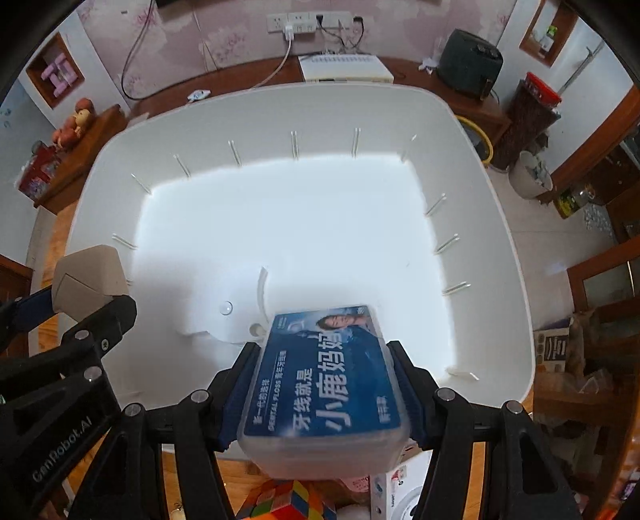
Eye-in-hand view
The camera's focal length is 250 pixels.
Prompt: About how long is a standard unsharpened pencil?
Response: A standard unsharpened pencil is about 19 centimetres long.

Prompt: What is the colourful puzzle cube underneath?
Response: It is below the clear plastic container with the blue label that your gripper is holding.

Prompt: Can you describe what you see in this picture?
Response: Your black gripper holds a clear plastic box with a blue Chinese label in front of a large empty white bin, in a room with wooden furniture and patterned pink wallpaper.

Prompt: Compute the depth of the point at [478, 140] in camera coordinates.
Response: 27.2in.

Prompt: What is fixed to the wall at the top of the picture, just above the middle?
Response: It is a white set of electrical sockets with plugs and cables in it.

